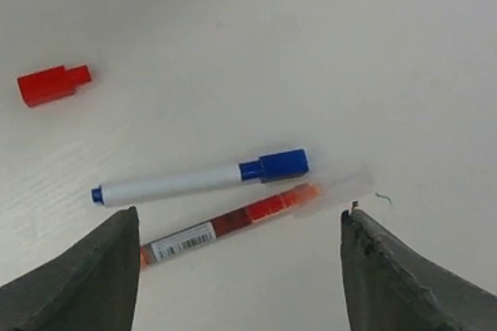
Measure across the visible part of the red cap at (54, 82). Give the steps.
Actual size ~ 3.3 cm
Endpoints: (22, 93), (89, 72)
Size in the image = sqrt((89 - 22)**2 + (93 - 72)**2) = 70 px
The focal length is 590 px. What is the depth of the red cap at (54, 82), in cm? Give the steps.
Depth = focal length * actual size / size in the image = 590 * 3.3 / 70 = 27.8 cm
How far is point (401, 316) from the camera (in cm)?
9.1
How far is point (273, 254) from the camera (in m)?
0.284
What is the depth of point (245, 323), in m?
0.275
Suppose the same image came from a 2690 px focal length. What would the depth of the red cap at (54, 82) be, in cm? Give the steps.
Depth = focal length * actual size / size in the image = 2690 * 3.3 / 70 = 126.8 cm
